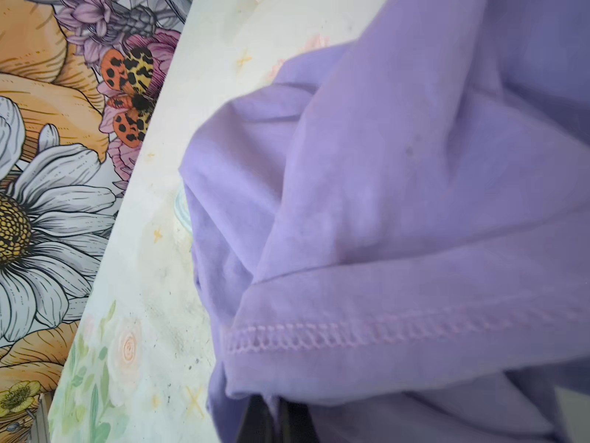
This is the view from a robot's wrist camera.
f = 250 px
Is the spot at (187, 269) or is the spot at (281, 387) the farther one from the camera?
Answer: spot at (187, 269)
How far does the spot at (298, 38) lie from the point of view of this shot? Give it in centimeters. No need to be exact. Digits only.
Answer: 24
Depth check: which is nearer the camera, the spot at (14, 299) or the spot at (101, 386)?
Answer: spot at (101, 386)
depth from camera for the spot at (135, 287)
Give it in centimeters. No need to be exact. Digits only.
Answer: 30
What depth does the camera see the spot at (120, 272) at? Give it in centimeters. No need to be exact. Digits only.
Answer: 34
